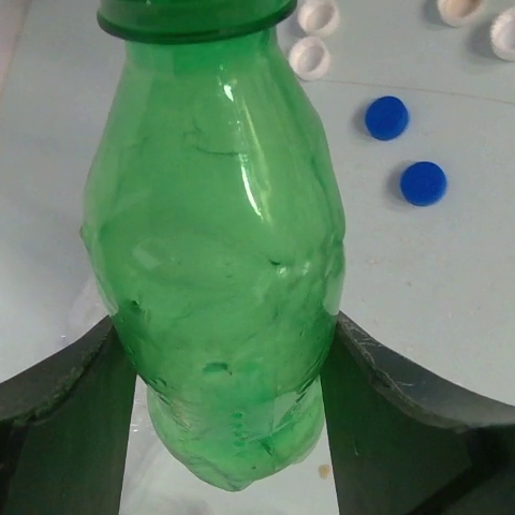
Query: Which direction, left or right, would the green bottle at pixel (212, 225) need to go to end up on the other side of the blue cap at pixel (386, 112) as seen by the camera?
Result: Right
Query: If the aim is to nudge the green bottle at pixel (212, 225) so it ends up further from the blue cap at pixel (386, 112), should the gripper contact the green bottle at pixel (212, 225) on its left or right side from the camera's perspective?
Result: Right
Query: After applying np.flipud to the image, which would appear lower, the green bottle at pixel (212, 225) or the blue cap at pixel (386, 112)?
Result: The blue cap
